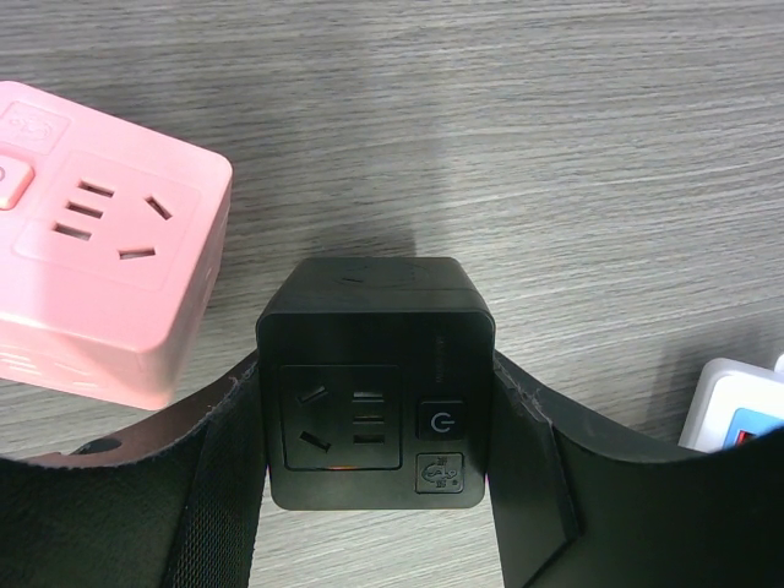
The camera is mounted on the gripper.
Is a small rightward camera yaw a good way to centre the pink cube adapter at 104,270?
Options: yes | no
no
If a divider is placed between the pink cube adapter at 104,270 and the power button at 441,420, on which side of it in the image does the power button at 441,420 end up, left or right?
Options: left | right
right
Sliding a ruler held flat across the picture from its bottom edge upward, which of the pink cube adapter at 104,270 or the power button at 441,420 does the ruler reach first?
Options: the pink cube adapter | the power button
the power button
